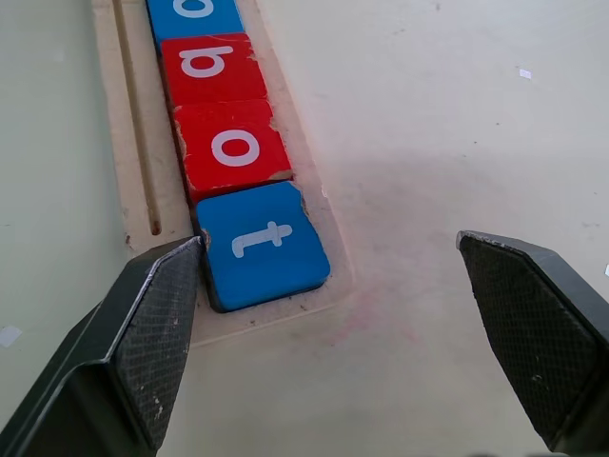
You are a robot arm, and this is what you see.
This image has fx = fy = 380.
For the surface at [148, 198] versus the surface at [468, 164], the deeper object is the surface at [468, 164].
From the viewpoint of this photo, the surface at [250, 318] is 10.2 cm away.
The estimated depth of the surface at [203, 220] from the camera is 10.2 cm.
In this image, the depth of the surface at [442, 42] is roughly 16.1 cm.
Measured from the camera, the surface at [548, 226] is 12.8 cm away.
